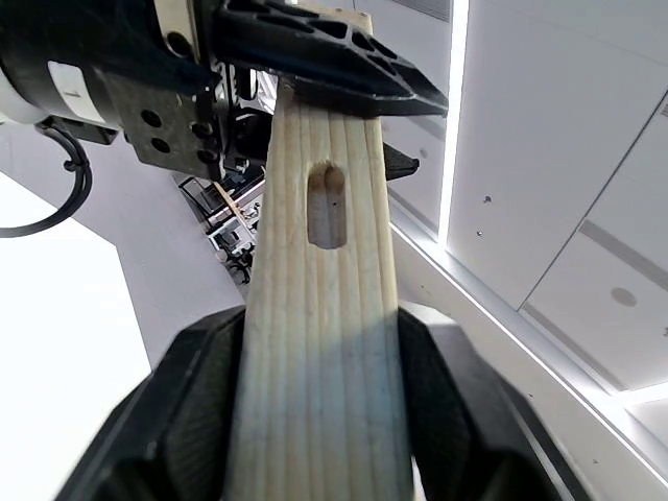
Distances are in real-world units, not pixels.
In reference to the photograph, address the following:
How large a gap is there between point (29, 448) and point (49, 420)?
1.72 inches

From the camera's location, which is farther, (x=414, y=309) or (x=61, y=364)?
(x=61, y=364)

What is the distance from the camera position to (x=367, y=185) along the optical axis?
10.2 centimetres

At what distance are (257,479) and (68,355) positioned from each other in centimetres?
52.4

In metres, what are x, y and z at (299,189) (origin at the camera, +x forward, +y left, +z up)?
(0.100, 0.010, 0.027)

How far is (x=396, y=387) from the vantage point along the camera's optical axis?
0.251ft

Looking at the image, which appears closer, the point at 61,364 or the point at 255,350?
the point at 255,350

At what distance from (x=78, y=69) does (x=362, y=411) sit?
0.15 meters

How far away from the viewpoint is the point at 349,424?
0.239 ft

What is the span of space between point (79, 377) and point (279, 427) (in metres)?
0.51

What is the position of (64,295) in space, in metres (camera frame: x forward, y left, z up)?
(0.514, 0.432, -0.035)

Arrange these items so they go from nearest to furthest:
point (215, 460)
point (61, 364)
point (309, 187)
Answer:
point (215, 460), point (309, 187), point (61, 364)

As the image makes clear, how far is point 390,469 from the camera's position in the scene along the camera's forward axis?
7.0cm

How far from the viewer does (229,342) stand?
7.7 centimetres

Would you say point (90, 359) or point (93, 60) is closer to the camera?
point (93, 60)

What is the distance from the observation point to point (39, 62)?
11.5cm

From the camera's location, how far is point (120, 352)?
53.9cm

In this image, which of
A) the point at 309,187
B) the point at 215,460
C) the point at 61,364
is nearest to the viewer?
the point at 215,460

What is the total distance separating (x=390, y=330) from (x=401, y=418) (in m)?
0.02

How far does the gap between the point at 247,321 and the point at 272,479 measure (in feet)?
0.12

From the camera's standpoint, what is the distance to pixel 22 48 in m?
0.11

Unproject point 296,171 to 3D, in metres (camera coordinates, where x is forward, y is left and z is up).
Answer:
(0.103, 0.011, 0.033)

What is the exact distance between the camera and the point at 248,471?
2.70 inches
